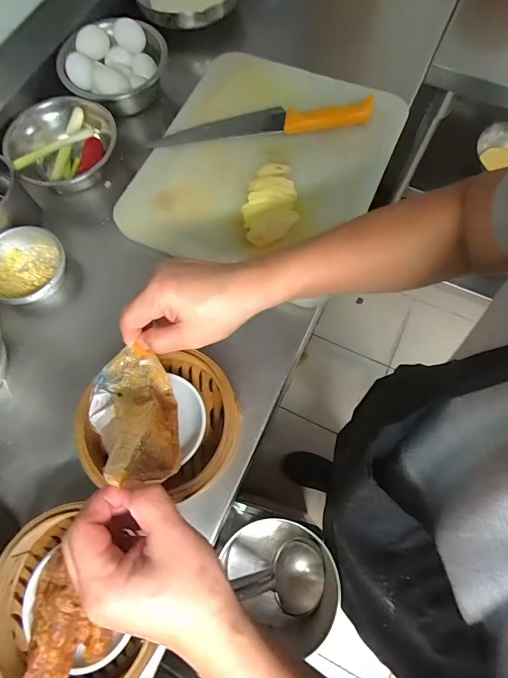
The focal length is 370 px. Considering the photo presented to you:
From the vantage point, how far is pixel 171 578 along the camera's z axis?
237 mm

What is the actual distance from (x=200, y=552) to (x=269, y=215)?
1.382 ft

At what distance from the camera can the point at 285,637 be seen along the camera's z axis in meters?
0.807

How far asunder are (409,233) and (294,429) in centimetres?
105.4

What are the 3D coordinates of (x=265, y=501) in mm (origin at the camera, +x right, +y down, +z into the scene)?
(36, 531, 1215)

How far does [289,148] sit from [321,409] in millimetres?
946

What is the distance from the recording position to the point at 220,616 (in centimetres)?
23.8

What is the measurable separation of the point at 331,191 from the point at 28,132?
0.472m

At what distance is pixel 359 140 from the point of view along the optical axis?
1.883 feet

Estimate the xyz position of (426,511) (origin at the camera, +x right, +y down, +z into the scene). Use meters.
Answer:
(0.115, 0.115, 0.247)

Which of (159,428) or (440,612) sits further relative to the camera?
(159,428)

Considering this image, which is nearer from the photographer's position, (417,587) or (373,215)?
(417,587)

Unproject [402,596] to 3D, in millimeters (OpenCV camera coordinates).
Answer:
(90, 155, 225)

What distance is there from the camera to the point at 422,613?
21.3 cm

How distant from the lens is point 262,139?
0.574 m

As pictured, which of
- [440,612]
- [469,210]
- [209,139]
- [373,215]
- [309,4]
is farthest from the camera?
[309,4]

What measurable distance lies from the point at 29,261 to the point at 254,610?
0.852 metres

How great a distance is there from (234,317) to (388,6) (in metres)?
0.959

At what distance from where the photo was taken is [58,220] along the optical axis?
2.008 ft

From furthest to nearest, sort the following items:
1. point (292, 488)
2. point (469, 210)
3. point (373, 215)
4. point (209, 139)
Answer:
1. point (292, 488)
2. point (209, 139)
3. point (373, 215)
4. point (469, 210)

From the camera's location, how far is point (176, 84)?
71.2 cm

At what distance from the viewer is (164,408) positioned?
0.363 meters

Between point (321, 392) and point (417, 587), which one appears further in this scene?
point (321, 392)
